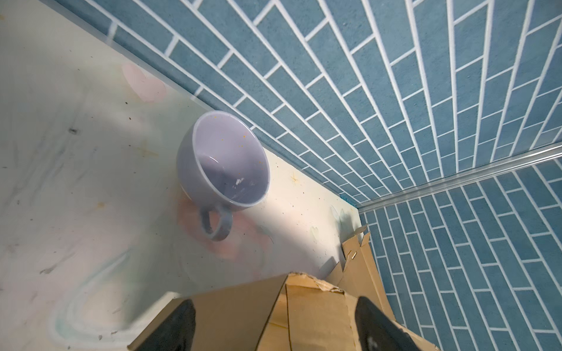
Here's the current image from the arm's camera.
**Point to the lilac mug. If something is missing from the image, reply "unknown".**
(x=224, y=170)

